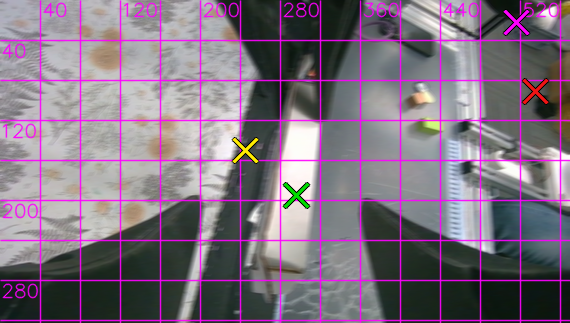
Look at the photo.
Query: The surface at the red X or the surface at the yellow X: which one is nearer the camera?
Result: surface at the yellow X
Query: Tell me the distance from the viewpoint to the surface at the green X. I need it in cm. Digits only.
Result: 14.8
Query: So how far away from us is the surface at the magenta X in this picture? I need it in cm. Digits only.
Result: 260.5
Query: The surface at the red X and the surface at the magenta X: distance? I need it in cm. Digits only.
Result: 66.2
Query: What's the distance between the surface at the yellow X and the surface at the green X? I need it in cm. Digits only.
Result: 35.6
